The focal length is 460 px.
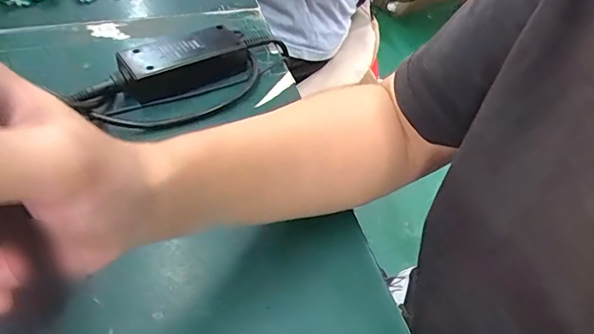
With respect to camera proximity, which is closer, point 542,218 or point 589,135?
point 589,135

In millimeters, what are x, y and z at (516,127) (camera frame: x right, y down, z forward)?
(128, -23, 265)

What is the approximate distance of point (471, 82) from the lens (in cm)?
28.6

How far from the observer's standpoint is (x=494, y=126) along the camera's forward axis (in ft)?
0.91

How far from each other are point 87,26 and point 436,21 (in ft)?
5.83

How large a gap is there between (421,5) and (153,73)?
1723 mm

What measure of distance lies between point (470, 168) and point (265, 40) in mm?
287

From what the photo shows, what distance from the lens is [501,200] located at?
0.29 m

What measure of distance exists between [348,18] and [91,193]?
32.20 inches

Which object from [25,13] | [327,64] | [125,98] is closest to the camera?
[125,98]

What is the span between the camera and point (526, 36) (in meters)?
0.25

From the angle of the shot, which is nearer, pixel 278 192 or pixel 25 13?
pixel 278 192

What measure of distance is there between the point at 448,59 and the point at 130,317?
10.58 inches

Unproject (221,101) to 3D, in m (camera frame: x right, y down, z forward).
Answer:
(-0.072, -0.063, 0.435)

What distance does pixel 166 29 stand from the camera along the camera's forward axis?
534mm

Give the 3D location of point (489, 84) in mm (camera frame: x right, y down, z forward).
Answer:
(115, -49, 273)

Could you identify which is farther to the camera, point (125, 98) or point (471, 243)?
point (125, 98)

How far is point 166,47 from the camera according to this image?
1.429ft

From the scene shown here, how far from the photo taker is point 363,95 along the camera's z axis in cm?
35.3

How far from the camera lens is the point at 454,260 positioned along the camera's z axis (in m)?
0.33

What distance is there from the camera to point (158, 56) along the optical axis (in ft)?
1.40

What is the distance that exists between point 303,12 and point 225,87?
1.458 feet

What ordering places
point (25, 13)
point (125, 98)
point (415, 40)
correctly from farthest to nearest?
point (415, 40) > point (25, 13) > point (125, 98)
